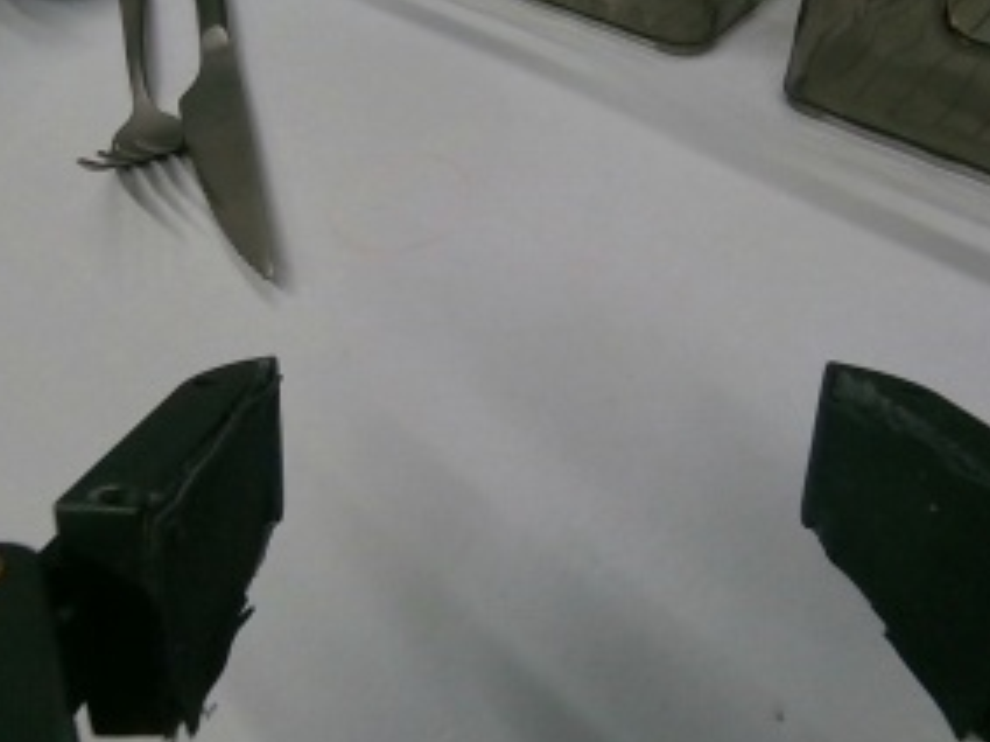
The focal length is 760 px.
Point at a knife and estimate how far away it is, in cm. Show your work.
Position in the image: (215, 103)
Opposite edges: (183, 111), (244, 98)
Apparent span = √((244 − 183)² + (111 − 98)²) = 62 px
Physical span ≈ 2.0 cm
Depth = focal length × physical span ÷ apparent span = 760 × 2.0 ÷ 62 = 24.5 cm
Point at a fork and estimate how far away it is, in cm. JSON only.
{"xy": [152, 138], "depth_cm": 23.2}
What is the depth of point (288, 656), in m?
0.134
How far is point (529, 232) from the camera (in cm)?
19.1
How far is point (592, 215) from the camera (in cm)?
19.2
